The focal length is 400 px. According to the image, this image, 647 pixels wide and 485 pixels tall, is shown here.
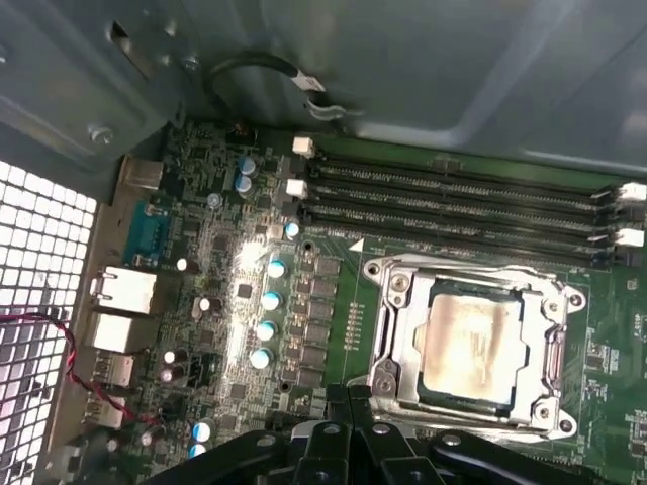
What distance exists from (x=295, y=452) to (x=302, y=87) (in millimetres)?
132

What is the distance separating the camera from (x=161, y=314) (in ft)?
0.618

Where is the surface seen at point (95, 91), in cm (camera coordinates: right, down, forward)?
(-6.9, -4.7, 12.1)

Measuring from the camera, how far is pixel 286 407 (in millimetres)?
184

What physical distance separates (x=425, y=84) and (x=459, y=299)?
0.092 metres

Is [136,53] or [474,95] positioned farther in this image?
[474,95]

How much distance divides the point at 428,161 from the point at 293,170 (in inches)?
2.62

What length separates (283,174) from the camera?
19.8 cm

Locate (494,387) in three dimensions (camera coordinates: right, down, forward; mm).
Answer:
(76, 61, 173)

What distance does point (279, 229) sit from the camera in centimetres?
19.1

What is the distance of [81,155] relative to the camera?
140mm

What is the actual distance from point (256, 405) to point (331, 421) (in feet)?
0.253

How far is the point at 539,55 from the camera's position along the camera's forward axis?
121 mm

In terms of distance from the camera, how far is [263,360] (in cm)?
18.0

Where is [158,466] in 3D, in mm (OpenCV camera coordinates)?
(-75, 101, 183)

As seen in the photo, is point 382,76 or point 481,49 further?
point 382,76

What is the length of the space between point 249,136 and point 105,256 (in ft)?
0.287

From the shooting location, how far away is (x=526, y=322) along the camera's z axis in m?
0.177

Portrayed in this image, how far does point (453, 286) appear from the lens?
0.183 metres

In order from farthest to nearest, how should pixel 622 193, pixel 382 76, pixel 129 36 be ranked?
pixel 622 193, pixel 382 76, pixel 129 36

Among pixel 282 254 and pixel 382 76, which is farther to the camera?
pixel 282 254

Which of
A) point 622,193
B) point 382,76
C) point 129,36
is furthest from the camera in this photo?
point 622,193

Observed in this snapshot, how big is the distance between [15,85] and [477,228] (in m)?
0.178
